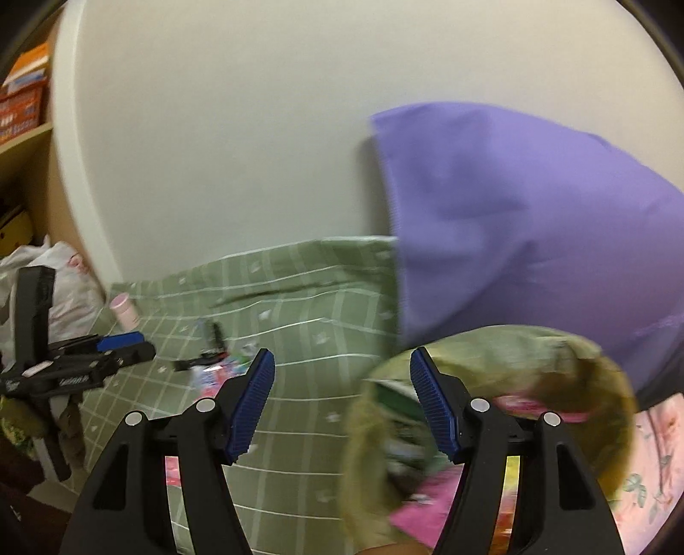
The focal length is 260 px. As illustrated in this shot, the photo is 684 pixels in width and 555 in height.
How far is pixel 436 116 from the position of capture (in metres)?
0.235

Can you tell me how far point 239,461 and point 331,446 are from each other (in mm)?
107

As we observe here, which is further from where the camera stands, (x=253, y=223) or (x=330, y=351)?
(x=253, y=223)

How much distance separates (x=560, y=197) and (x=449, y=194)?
0.419 feet

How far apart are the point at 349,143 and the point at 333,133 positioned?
0.024m

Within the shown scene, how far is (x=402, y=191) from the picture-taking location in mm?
272

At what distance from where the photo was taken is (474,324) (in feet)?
0.836

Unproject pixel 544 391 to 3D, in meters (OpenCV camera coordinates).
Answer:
(0.172, 0.089, 0.162)

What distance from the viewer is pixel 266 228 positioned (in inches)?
14.99

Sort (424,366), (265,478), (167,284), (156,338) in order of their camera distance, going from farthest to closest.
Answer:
(167,284)
(156,338)
(265,478)
(424,366)

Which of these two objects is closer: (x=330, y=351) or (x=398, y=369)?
(x=398, y=369)

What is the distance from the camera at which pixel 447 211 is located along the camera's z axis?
25.4 cm

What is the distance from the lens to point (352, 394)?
0.280m

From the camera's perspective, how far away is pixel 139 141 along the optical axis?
0.966ft

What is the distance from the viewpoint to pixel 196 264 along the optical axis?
42.8 cm

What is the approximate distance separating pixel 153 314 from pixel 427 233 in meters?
0.534

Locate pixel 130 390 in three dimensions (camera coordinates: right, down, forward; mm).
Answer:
(-341, 169, 302)
